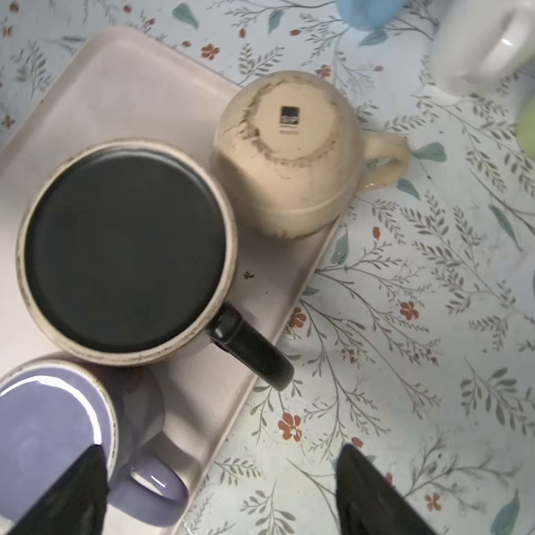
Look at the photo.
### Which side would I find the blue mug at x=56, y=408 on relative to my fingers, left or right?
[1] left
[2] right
1

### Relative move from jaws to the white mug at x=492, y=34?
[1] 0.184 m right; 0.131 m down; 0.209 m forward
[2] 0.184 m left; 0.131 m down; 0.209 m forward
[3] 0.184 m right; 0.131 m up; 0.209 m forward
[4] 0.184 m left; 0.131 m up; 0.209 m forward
3

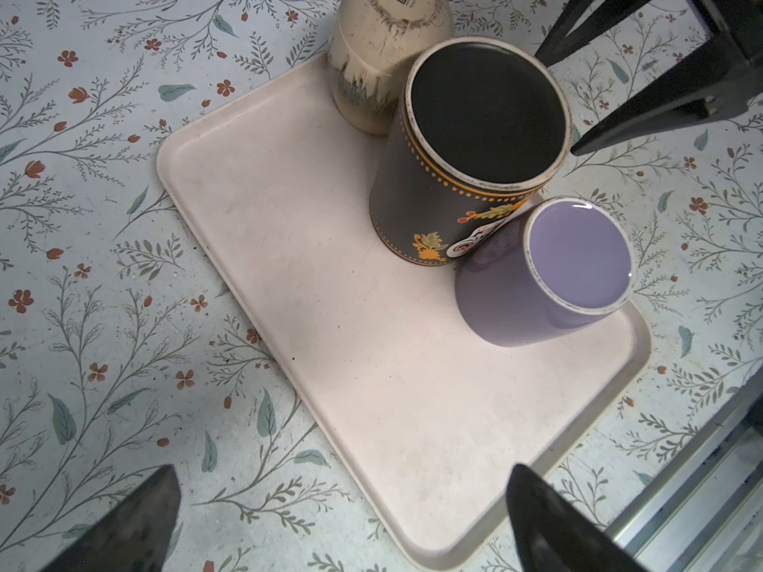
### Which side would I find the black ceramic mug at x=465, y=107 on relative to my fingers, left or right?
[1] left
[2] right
2

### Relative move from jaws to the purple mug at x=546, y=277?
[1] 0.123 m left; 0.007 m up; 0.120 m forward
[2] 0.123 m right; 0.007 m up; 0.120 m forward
2

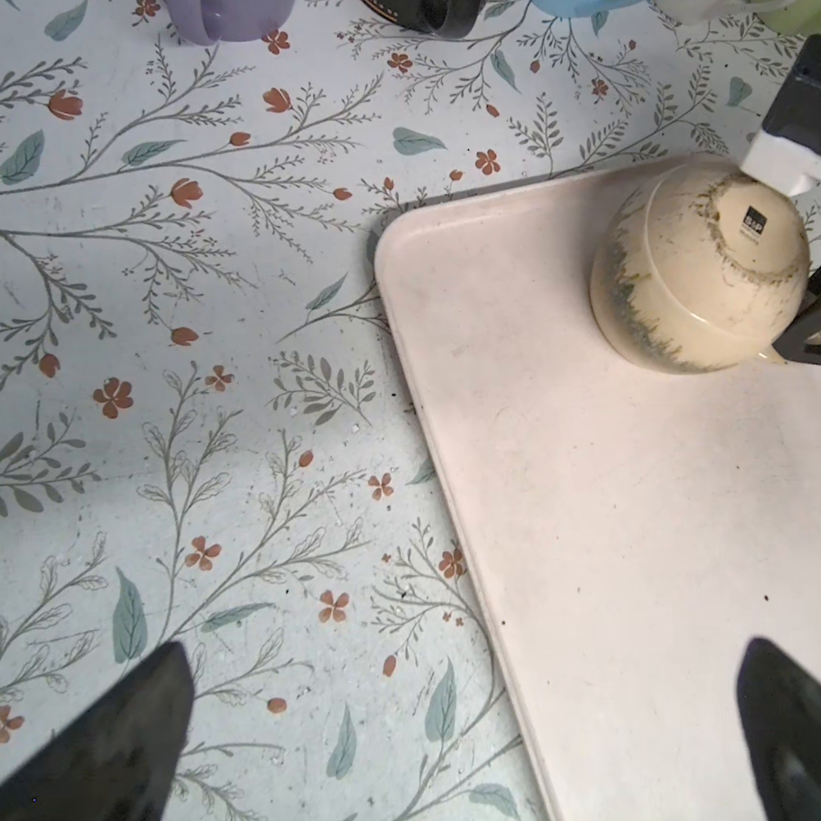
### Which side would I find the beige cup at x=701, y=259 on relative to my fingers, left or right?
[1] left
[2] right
2

